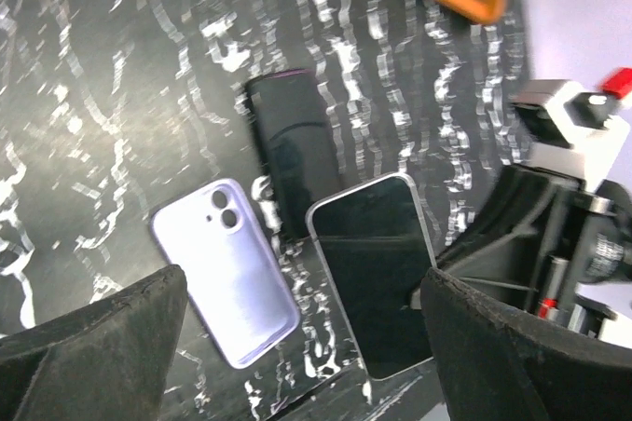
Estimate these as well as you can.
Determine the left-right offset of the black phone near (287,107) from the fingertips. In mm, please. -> Left by 17 millimetres.
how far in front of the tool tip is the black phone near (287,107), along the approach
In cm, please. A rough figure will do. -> 23 centimetres.
